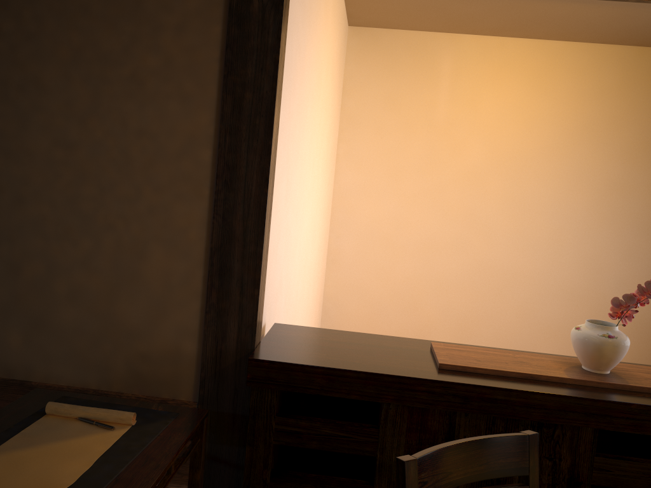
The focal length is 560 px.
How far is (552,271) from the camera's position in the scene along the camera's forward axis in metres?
5.29

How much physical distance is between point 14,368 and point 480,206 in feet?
13.9

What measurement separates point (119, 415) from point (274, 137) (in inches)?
39.5

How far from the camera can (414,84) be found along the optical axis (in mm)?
5289

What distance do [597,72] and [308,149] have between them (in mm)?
3392

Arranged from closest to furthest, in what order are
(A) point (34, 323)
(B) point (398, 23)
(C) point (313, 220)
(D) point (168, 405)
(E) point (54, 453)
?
1. (E) point (54, 453)
2. (D) point (168, 405)
3. (A) point (34, 323)
4. (C) point (313, 220)
5. (B) point (398, 23)

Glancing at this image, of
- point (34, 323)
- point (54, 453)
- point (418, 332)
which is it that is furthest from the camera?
point (418, 332)

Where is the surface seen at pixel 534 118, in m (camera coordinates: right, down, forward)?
(1.93, -1.01, 5.21)

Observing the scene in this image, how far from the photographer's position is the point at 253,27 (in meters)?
1.86

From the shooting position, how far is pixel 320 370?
1807 mm

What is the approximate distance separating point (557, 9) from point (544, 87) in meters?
0.95

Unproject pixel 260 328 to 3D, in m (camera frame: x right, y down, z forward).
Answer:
(-0.23, 0.36, 2.01)

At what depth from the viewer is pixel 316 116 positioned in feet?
11.1

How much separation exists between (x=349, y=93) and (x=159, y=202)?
369 centimetres

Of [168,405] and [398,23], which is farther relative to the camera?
[398,23]

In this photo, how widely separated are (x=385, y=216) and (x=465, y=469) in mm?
4072

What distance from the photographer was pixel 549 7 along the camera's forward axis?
4323 millimetres

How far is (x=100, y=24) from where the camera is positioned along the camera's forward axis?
6.28 feet

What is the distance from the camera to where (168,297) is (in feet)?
6.42

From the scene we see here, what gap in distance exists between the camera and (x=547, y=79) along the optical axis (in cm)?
518

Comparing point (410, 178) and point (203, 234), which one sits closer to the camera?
point (203, 234)

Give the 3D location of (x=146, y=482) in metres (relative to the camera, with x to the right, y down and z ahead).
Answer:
(-0.44, 0.63, 1.40)
